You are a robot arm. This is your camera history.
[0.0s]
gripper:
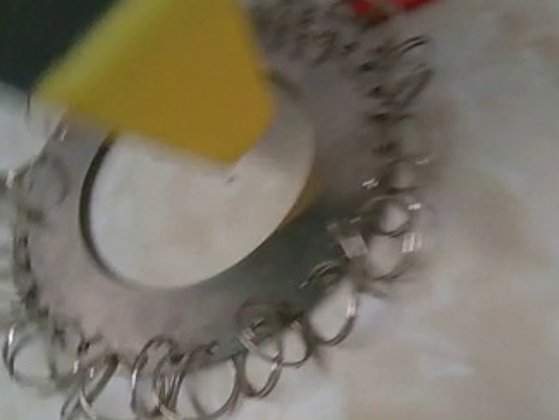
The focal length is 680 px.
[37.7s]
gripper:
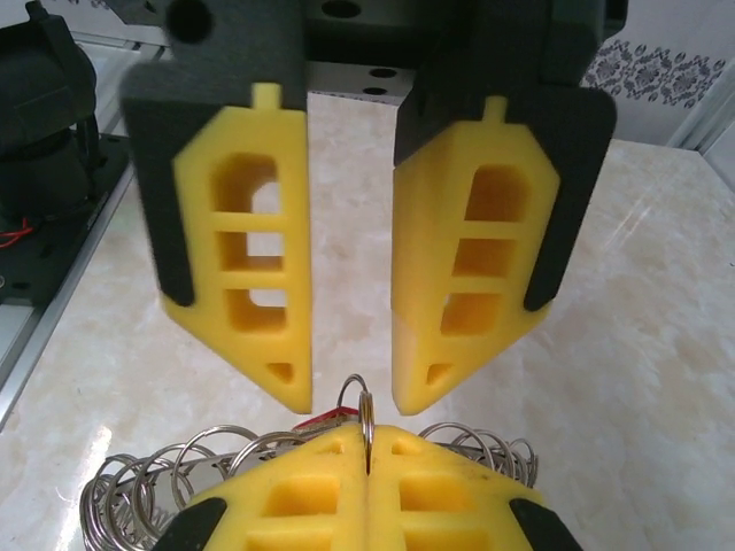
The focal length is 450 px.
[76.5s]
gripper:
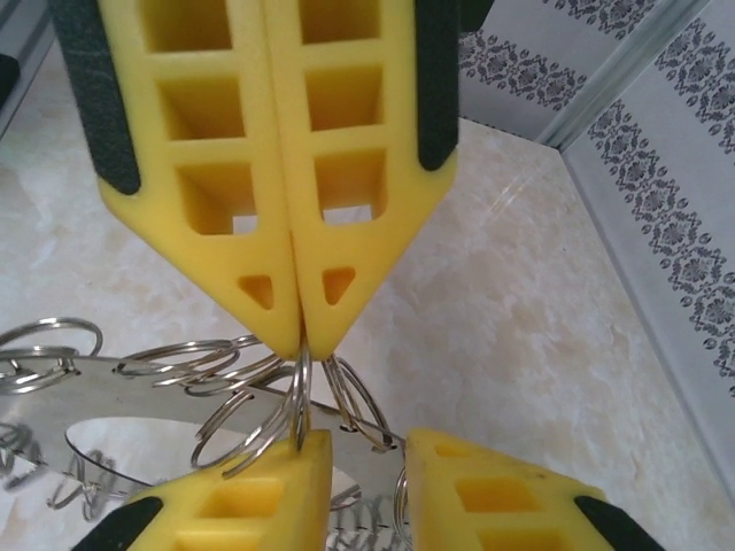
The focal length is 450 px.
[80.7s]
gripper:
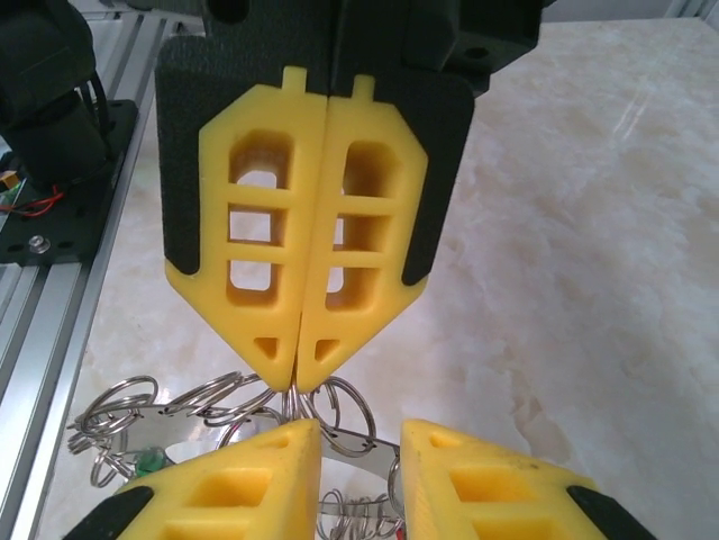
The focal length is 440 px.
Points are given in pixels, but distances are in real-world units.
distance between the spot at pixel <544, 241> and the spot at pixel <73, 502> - 35.3 cm
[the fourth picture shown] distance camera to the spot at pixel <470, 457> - 7.2 cm
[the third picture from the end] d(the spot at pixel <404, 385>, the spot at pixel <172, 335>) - 26.0 cm
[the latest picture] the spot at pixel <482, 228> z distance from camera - 35.6 cm
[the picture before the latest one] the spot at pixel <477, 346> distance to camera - 44.6 cm
